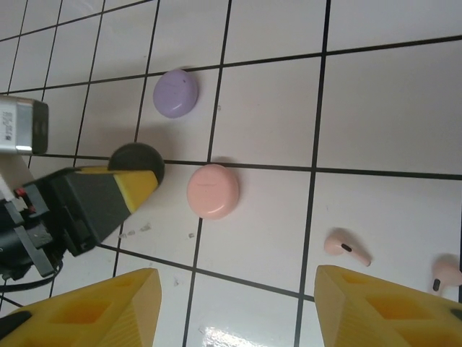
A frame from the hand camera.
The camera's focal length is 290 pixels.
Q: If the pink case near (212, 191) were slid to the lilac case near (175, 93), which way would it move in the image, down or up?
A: up
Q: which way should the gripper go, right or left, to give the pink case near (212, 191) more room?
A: right
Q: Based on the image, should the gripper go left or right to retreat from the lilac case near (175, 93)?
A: right
